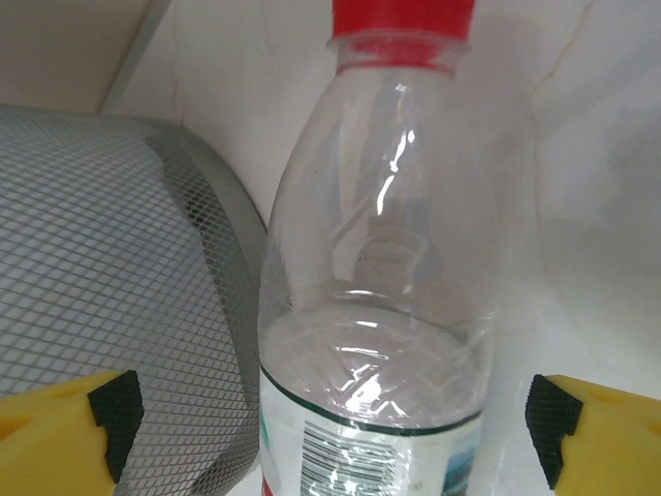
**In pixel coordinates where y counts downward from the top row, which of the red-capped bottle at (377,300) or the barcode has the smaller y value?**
the red-capped bottle

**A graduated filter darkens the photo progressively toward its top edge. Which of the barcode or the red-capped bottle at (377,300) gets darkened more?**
the red-capped bottle

